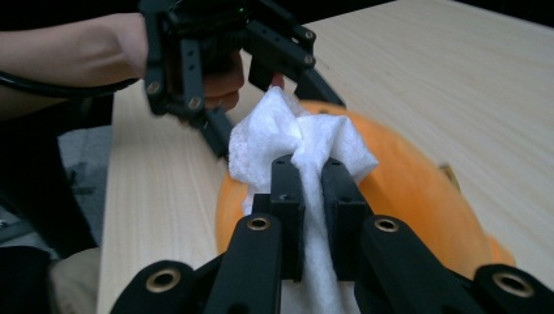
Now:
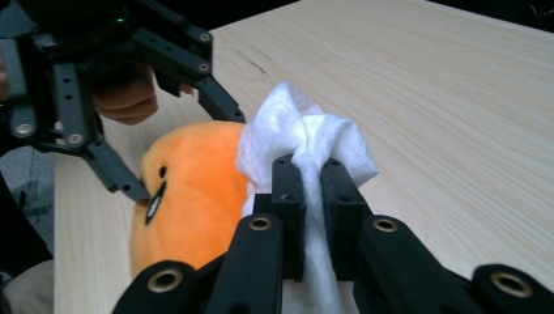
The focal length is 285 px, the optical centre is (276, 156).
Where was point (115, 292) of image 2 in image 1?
hidden
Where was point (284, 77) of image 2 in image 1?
[343, 88]
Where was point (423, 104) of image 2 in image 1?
[508, 134]
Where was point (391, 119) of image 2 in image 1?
[467, 149]
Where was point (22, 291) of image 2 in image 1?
[67, 276]
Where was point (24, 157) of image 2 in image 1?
[78, 139]
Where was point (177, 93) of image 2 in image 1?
moved
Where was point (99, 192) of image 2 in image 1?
[149, 192]
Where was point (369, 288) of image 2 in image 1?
on the gripper
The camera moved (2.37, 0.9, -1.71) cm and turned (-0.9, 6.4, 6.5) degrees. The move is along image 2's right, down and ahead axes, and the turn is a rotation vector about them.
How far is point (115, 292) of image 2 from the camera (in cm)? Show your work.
Same point in image 1: hidden, so can't triangulate
Depth ≈ 19.5 cm
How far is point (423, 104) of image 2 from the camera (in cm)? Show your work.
Same point in image 1: (508, 134)
Lens distortion: small
With the camera's turn undone = (508, 134) rotated by (0.9, -6.4, -6.5) degrees = (456, 109)
Shift in x = 456 − 423 = 33 px
Pixels from centre = 456 − 276 = 180 px
Depth = (focal length × move right − pixels from centre × move ahead) ÷ shift = (285 × 2.37 − 180 × (-1.71)) ÷ 33 = (675.45 − (-307.8)) ÷ 33 = 983.25 ÷ 33 = 29.8 cm
